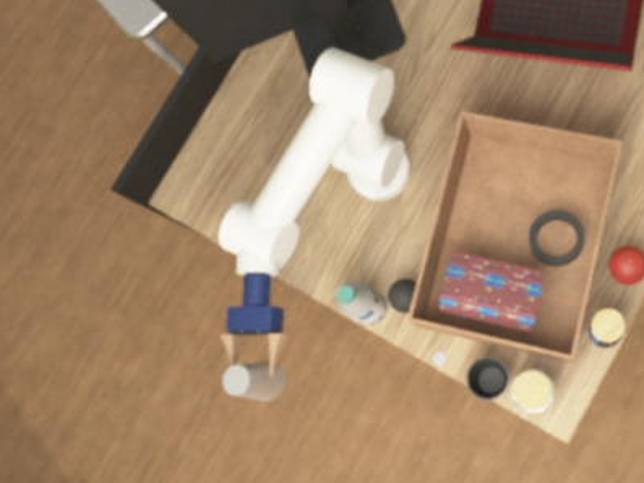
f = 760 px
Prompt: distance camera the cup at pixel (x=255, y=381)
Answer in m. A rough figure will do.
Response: 1.3

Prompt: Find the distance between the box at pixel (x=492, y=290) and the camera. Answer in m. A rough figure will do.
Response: 1.3

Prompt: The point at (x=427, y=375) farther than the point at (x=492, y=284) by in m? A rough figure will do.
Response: 0.7

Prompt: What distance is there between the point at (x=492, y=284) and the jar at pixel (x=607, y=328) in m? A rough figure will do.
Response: 0.2

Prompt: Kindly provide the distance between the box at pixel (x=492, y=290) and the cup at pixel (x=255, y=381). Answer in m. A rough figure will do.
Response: 0.4

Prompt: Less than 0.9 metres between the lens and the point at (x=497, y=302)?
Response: Nope

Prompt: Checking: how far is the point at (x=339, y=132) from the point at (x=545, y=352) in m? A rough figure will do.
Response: 0.5

